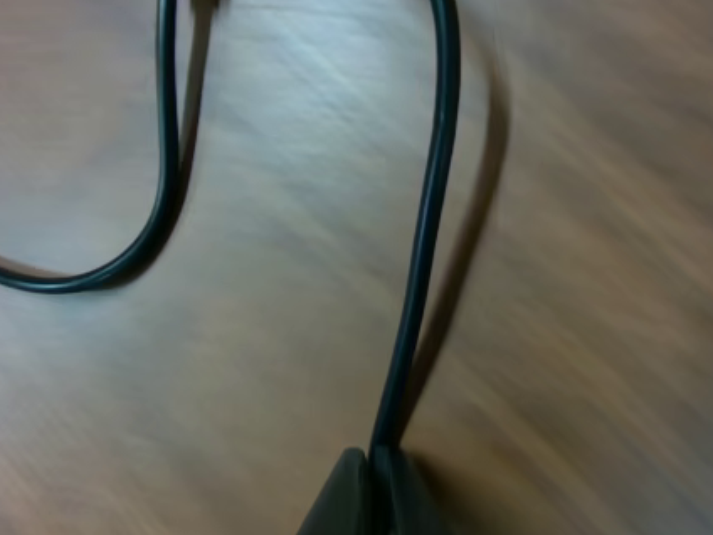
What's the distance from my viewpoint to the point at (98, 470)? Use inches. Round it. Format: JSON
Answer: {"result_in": 5}
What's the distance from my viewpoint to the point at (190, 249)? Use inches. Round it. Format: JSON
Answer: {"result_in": 4}
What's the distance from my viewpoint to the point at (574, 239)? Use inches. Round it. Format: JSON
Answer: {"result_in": 3}
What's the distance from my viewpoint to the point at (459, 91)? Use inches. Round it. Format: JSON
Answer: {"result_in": 4}
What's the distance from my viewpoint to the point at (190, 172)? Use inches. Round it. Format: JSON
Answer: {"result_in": 4}
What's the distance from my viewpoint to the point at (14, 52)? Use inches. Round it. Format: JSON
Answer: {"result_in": 5}
